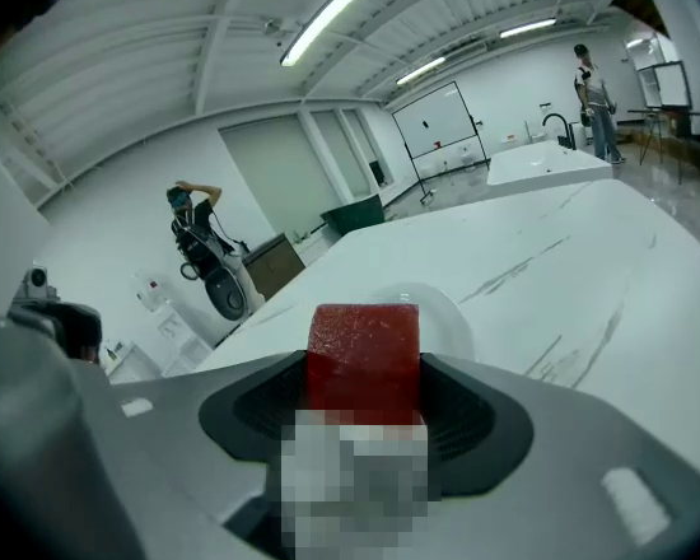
Estimate the camera's range to the surface at (259,248). Measure in metres.
2.12 meters

Tell me which of the surface at (349,163) and the surface at (499,154) is more distant from the lens.
The surface at (349,163)

Is the distance from the camera to the surface at (483,124) smaller than the distance from the camera to the surface at (469,122)? Return a boolean.
False

Estimate depth: the surface at (508,136). Measure in metres.
2.89 meters

Work out how far the surface at (456,135) is from the camera's viewpoint. Measure in metres.
2.26 meters

how far between the surface at (508,136) and the surface at (499,154)
Measure in metres.
3.08 meters

